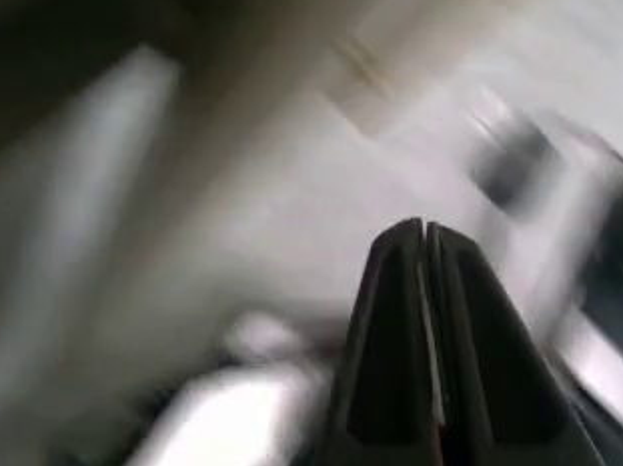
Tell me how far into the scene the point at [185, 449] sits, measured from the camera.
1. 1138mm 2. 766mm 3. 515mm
3. 515mm
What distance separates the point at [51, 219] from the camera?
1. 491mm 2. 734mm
2. 734mm
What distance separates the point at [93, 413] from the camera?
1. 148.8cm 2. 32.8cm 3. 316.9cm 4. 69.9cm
4. 69.9cm
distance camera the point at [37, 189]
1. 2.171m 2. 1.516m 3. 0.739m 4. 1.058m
3. 0.739m
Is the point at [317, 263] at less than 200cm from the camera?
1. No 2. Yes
2. Yes
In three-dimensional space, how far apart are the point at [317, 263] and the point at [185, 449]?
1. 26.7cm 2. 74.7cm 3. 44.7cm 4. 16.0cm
3. 44.7cm
